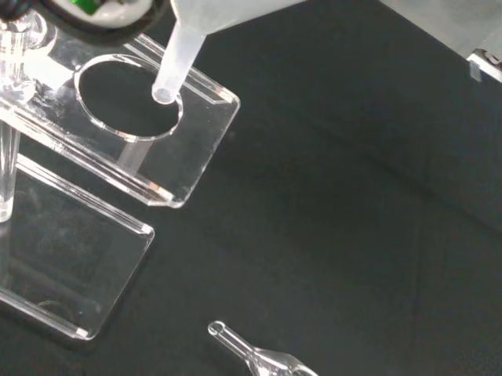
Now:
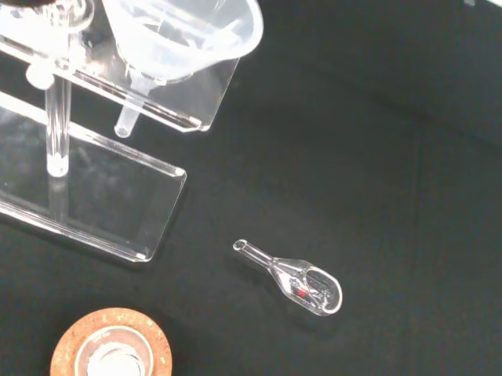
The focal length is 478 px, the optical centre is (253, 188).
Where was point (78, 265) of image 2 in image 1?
[1, 336]
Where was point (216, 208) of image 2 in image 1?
[184, 277]
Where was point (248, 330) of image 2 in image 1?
out of view
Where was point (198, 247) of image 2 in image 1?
[156, 324]
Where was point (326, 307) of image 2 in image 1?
out of view
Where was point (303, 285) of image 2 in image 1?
out of view
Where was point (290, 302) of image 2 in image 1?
out of view
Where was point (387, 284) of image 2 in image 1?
out of view
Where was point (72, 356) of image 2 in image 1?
out of view
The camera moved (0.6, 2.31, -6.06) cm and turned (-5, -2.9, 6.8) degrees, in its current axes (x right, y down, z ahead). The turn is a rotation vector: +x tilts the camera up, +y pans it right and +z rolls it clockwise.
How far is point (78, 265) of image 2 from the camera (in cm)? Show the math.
Match in image 1: (1, 336)
Lens distortion: small
With the camera's turn undone = (1, 336) rotated by (5, 2.9, -6.8) degrees = (53, 314)
Shift in y = 314 − 265 = 49 px
Pixels from centre = 314 − 188 = 126 px
Depth = (focal length × move down − pixels from centre × move ahead) / shift = (478 × 2.31 − 126 × (-6.06)) / 49 = (1104.18 − (-763.56)) / 49 = 1867.74 / 49 = 38.1 cm
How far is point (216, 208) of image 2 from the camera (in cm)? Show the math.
Match in image 1: (184, 277)
Lens distortion: small
With the camera's turn undone = (184, 277) rotated by (5, 2.9, -6.8) degrees = (218, 240)
Shift in y = 240 − 208 = 32 px
Pixels from centre = 240 − 188 = 52 px
Depth = (focal length × move down − pixels from centre × move ahead) / shift = (478 × 2.31 − 52 × (-6.06)) / 32 = (1104.18 − (-315.12)) / 32 = 1419.3 / 32 = 44.4 cm
